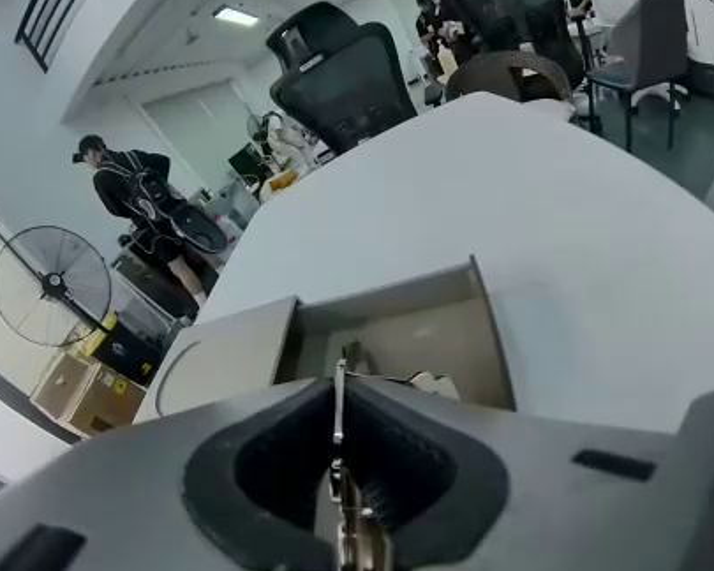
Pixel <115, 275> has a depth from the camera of 5 ft.
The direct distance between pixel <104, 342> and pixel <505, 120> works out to 8 ft.
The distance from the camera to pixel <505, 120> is 1 ft.
